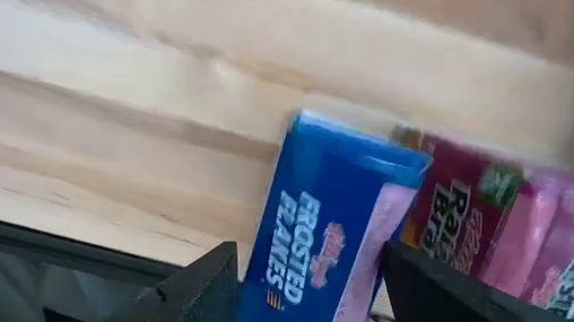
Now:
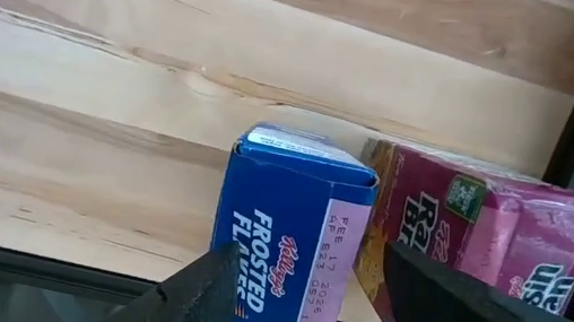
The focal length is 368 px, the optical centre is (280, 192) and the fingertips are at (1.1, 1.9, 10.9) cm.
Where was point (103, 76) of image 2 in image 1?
[131, 63]
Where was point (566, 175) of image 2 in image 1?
out of view
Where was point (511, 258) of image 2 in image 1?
[548, 248]
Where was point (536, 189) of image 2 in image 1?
out of view
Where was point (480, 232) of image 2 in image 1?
[515, 221]
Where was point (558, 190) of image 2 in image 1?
out of view
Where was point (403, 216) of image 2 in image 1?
[432, 205]
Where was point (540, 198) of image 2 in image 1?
out of view
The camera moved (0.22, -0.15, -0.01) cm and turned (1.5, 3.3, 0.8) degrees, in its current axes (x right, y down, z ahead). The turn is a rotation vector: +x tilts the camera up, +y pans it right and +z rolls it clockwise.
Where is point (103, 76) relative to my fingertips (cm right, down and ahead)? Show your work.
Match in image 1: (131, 63)
Lens distortion: small
With the camera's turn undone = (131, 63) rotated by (-1.5, -3.3, -0.8) degrees = (105, 73)
Disparity in y = 73 - 76 = -3 px, too small to triangulate
Depth ≈ 20.2 cm
Right of the camera = (x - centre x) · depth / focal length = (103 - 280) · 20.2 / 368 = -9.7 cm
Down from the camera = (y - centre y) · depth / focal length = (76 - 192) · 20.2 / 368 = -6.4 cm
Offset = (right, down, depth) - fingertips = (-9.7, -6.4, 20.2) - (1.1, 1.9, 10.9) = (-10.8, -8.3, 9.3) cm
Would the fingertips close on that exact spot? no
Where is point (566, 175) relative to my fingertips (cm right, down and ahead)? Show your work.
Match in image 1: out of view, so can't triangulate
Depth ≈ 21.6 cm
Right of the camera ≈ 17.0 cm
Down from the camera ≈ -1.0 cm
Offset = (right, down, depth) - fingertips = (17.0, -1.0, 21.6) - (1.1, 1.9, 10.9) = (15.9, -2.9, 10.7) cm
Would the fingertips close on that exact spot? no
